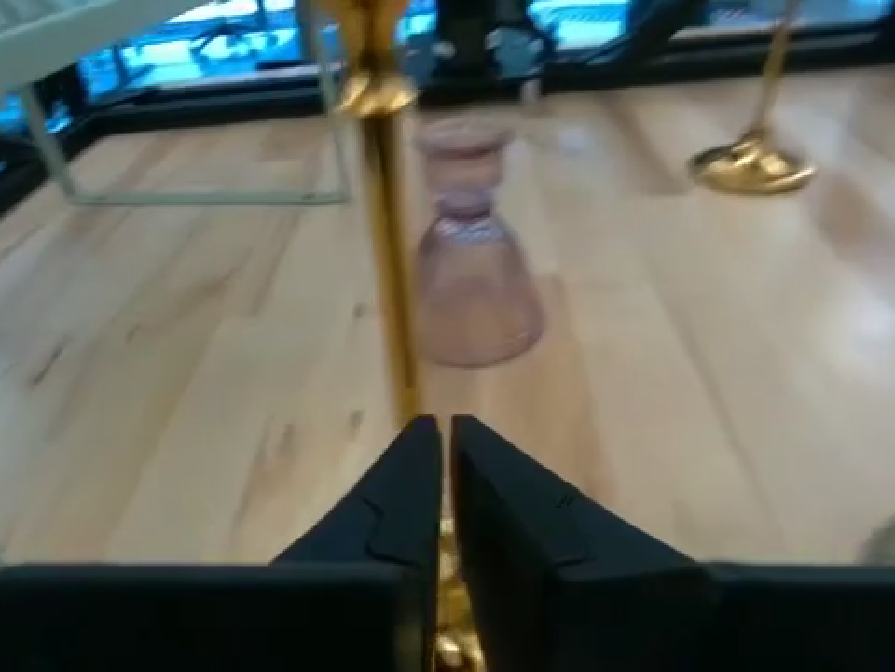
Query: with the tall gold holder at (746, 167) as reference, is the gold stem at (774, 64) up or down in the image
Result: up
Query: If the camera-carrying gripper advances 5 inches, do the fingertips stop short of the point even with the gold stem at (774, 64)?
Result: yes
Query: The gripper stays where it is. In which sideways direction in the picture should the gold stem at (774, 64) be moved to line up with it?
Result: left
